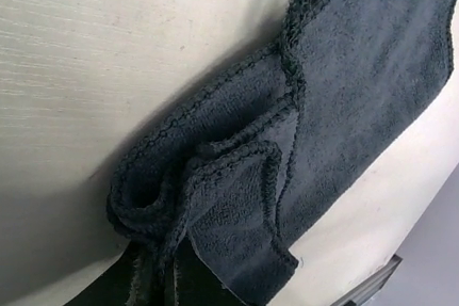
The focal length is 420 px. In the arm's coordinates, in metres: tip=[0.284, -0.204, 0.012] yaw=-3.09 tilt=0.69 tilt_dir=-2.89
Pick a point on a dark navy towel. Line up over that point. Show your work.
Dark navy towel: at (252, 159)
Spot straight below the gripper: (159, 219)
Error right in the picture ≈ 0.028 m
Error up in the picture ≈ 0.024 m
Picture right, in the arm's axes = (cos(yaw), sin(yaw)) = (cos(-3.09), sin(-3.09)) = (-0.999, -0.052)
Picture up, in the arm's axes = (-sin(yaw), cos(yaw)) = (0.052, -0.999)
Move = error right * picture right + error up * picture up = 0.028 * (-0.999, -0.052) + 0.024 * (0.052, -0.999) = (-0.027, -0.025) m
Target = tip + move = (0.284, -0.204) + (-0.027, -0.025) = (0.257, -0.229) m
Length of the move = sqrt((-0.027)^2 + (-0.025)^2) = 0.037 m
Lined up already (within 0.02 m)? 0.037 >= 0.02, so no
